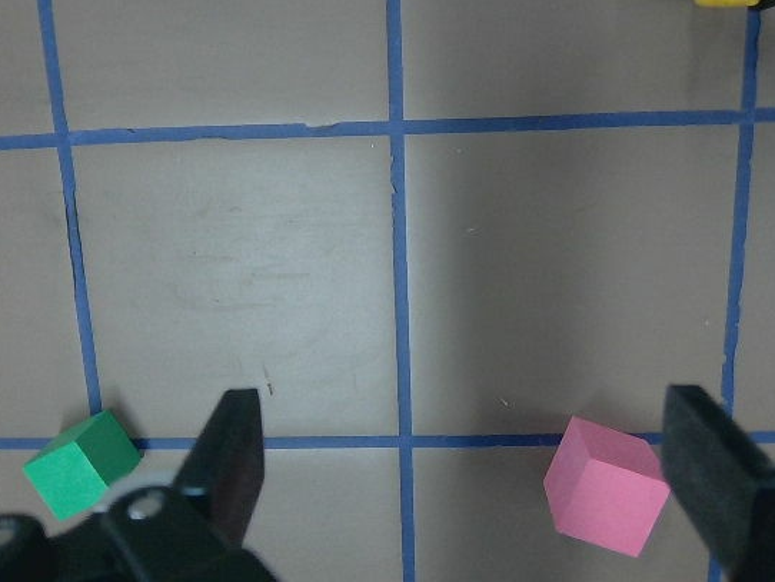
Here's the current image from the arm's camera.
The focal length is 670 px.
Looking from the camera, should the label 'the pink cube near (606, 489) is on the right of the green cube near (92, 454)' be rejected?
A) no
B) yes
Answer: A
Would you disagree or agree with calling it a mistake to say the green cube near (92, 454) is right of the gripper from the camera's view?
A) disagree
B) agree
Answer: B
